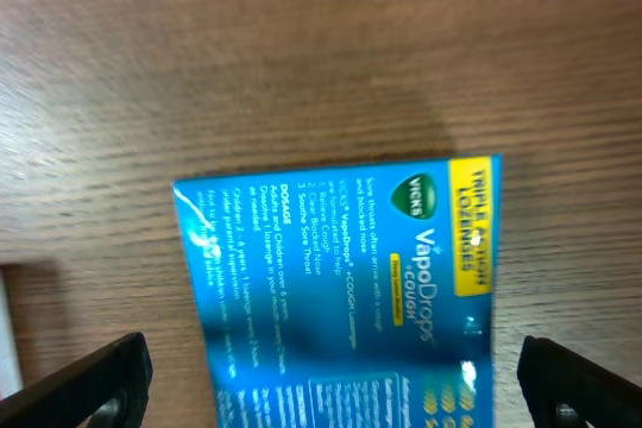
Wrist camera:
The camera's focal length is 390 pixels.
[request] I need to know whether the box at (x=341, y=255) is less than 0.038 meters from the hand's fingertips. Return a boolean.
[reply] true
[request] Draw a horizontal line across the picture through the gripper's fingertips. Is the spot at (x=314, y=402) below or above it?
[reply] below
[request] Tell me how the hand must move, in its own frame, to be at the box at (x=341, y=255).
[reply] left 0.001 meters, up 0.022 meters, forward 0.011 meters
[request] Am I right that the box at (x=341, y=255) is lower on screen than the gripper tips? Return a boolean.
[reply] false
